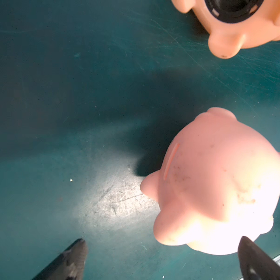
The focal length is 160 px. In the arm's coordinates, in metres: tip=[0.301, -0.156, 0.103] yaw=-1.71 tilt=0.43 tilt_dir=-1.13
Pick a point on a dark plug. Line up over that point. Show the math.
Dark plug: at (230, 9)
Where the gripper would land: (140, 190)
Offset right in the image ≈ 0.074 m
Offset up in the image ≈ 0.140 m
Image right, in the arm's axes = (cos(yaw), sin(yaw)) = (cos(-1.71), sin(-1.71)) = (-0.139, -0.990)
Image up, in the arm's axes = (-sin(yaw), cos(yaw)) = (0.990, -0.139)
Move = offset right × image right + offset up × image up = 0.074 × (-0.139, -0.990) + 0.140 × (0.990, -0.139) = (0.128, -0.093) m
Target = tip + move = (0.301, -0.156) + (0.128, -0.093) = (0.429, -0.249) m
Length of the move = √(0.128² + (-0.093)²) = 0.158 m
Already lined up (within 0.02 m)? 0.158 ≥ 0.02, so no
